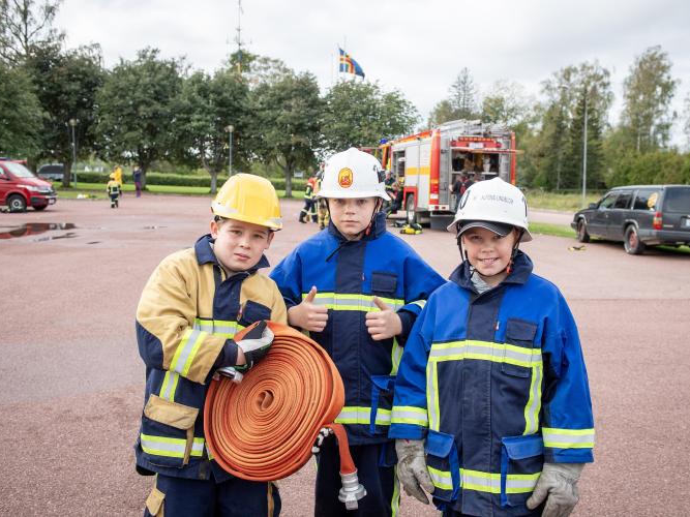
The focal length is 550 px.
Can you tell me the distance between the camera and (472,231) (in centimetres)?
219

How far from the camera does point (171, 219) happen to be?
67.7 ft

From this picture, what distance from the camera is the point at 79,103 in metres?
46.0

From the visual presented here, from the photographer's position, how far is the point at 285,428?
77.9 inches

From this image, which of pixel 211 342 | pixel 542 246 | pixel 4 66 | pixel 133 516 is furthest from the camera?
pixel 4 66

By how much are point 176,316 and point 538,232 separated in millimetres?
18778

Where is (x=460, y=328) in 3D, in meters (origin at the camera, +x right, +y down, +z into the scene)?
(0.45, 0.27, 2.12)

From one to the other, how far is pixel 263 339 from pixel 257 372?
177 millimetres

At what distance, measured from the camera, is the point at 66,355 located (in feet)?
18.2

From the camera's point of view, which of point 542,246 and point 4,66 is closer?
point 542,246

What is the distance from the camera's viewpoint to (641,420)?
4.26 meters

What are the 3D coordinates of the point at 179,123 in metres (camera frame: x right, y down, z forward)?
(-13.67, -11.16, 46.18)

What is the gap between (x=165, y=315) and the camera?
6.67ft

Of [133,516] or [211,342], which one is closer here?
[211,342]

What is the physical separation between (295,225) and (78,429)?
16.1m

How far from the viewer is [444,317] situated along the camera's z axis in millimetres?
2179

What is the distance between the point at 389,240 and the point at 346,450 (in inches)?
39.8

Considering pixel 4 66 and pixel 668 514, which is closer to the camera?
pixel 668 514

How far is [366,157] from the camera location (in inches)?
104

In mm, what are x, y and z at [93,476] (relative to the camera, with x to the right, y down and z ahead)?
(-1504, 1304, 3357)

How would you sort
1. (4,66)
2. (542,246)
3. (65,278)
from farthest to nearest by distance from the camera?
(4,66) → (542,246) → (65,278)

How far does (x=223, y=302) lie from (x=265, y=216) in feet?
1.24

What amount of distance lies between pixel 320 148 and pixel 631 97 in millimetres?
35986
